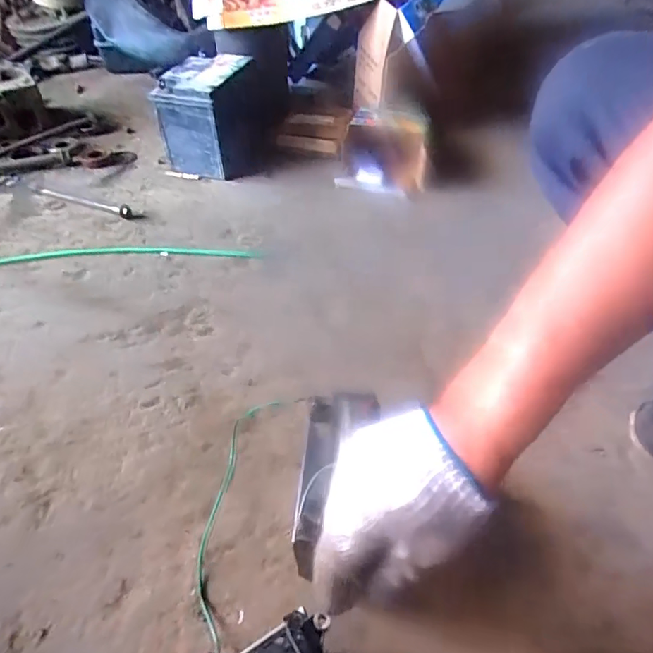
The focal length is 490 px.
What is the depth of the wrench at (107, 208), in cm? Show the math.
Edges: (31, 187), (133, 215)
Physical size across the view ~ 18.3 cm
Size in pixels = sqrt((133 - 31)**2 + (215 - 187)**2) = 106 px
Distance = focal length * physical size / size in pixels = 490 * 18.3 / 106 = 84.6 cm
